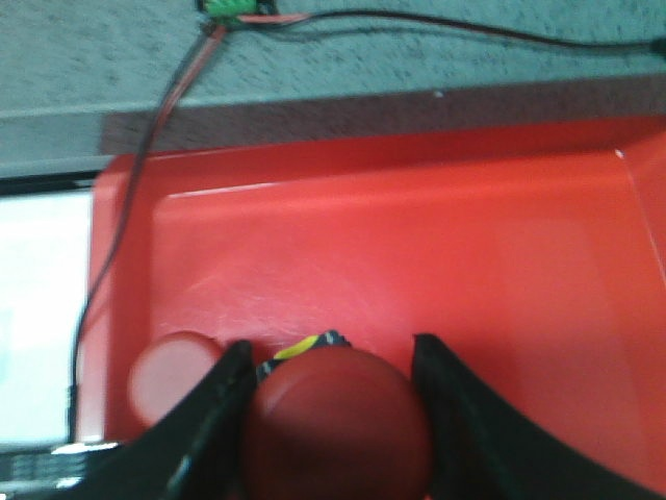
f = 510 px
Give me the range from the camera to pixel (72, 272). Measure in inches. 11.7 inches or so.
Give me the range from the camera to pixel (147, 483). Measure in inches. 2.5 inches or so.
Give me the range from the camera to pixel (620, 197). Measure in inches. 12.1 inches or so.
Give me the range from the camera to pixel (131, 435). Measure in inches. 9.7 inches or so.
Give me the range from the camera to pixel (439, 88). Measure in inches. 8.8 inches or so.
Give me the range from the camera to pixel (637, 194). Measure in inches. 12.0 inches or so.
